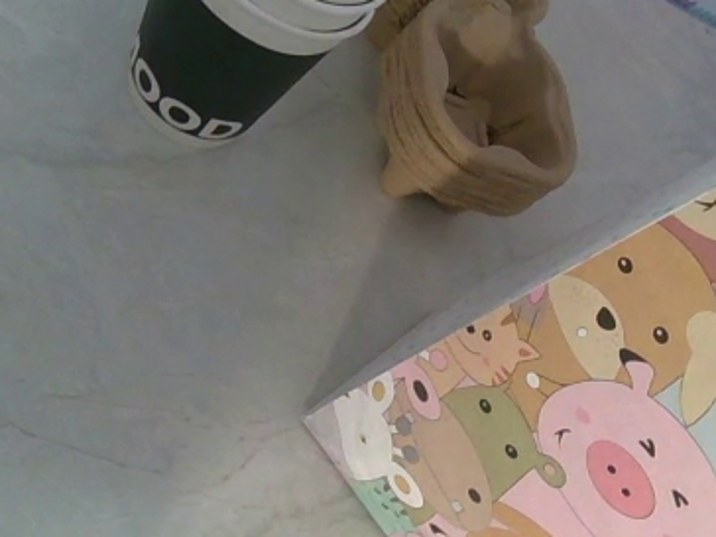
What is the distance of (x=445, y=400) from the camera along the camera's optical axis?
11.02 inches

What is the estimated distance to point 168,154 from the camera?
38.2cm

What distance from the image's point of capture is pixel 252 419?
34.7 cm

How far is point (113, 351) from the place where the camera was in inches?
12.90

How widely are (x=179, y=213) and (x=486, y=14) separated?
20.1 cm

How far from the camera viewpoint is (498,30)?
1.432ft

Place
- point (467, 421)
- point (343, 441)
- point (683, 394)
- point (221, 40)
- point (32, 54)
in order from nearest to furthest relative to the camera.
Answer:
point (683, 394), point (467, 421), point (221, 40), point (343, 441), point (32, 54)

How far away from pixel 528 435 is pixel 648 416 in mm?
49

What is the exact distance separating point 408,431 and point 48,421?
13.9 centimetres

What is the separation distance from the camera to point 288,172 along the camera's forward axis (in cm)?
41.7

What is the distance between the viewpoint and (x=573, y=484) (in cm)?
24.6

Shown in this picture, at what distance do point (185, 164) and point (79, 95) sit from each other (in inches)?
2.19

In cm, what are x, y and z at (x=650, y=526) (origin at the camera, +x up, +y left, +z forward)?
(-7.9, -9.0, 22.8)

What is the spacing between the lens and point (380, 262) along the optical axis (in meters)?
0.426

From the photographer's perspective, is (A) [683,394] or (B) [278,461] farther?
(B) [278,461]

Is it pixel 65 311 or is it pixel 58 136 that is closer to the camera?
pixel 65 311

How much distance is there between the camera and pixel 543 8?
18.53 inches

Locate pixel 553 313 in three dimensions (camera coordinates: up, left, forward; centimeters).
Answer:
(-1.4, -6.0, 23.1)

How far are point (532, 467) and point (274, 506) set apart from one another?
12.8cm

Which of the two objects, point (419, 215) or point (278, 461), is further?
point (419, 215)

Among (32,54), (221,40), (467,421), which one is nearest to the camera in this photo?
(467,421)

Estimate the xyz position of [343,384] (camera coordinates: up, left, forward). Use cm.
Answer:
(-5.7, 0.7, 37.9)

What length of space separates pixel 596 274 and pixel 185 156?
235 mm
